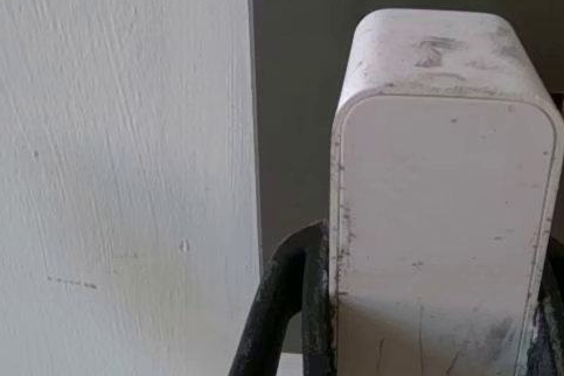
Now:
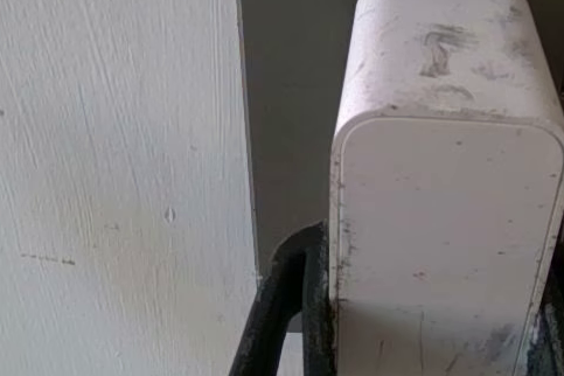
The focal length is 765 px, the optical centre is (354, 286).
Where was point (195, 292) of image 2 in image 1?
[205, 315]
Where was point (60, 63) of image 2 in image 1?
[91, 112]
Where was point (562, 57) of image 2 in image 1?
hidden
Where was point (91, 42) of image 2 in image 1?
[120, 95]
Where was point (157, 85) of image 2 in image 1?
[177, 134]
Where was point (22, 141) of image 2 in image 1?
[54, 179]
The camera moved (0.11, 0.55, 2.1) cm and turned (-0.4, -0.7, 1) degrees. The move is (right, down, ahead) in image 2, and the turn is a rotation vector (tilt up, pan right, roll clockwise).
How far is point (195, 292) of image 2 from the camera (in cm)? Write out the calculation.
Same point in image 1: (205, 315)
Lens distortion: small
With the camera's turn undone = (205, 315) rotated by (0.4, 0.7, -1) degrees = (215, 312)
Shift in x = 215 − 195 = 20 px
Pixels from centre = 215 − 354 = -139 px
Depth = (focal length × move right − pixels from centre × move ahead) ÷ shift = (765 × 0.11 − (-139) × 2.1) ÷ 20 = (84.15 − (-291.9)) ÷ 20 = 376.05 ÷ 20 = 18.8 cm
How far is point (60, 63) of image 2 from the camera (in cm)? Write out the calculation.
Same point in image 1: (91, 112)
Lens distortion: small
With the camera's turn undone = (91, 112) rotated by (0.4, 0.7, -1) degrees = (98, 112)
Shift in y = 112 − 63 = 49 px
Pixels from centre = 112 − 286 = -174 px
Depth = (focal length × move down − pixels from centre × move ahead) ÷ shift = (765 × 0.55 − (-174) × 2.1) ÷ 49 = (420.75 − (-365.4)) ÷ 49 = 786.15 ÷ 49 = 16.0 cm
